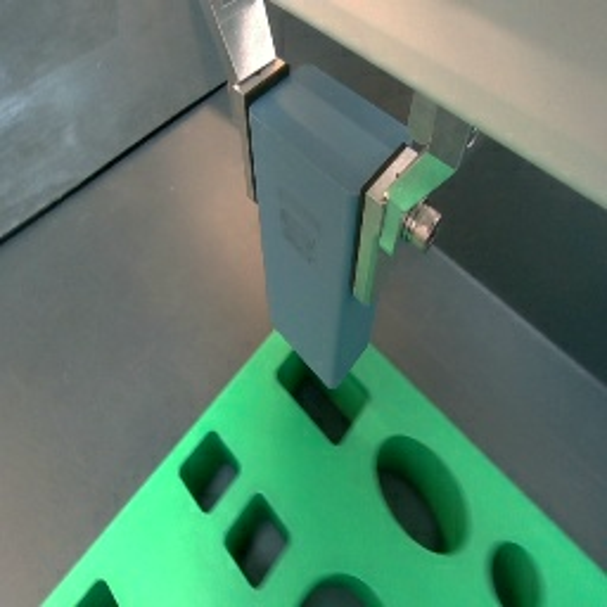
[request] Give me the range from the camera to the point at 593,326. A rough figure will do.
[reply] Depth: 27 centimeters.
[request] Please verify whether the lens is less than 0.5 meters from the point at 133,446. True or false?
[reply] True
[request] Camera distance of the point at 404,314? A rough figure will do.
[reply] Approximately 31 centimeters.
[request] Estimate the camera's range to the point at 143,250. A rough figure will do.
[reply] It's 34 centimeters away.
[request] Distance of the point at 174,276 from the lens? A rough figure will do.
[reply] Around 33 centimeters.
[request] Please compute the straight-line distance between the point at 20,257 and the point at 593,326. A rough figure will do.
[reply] Around 48 centimeters.
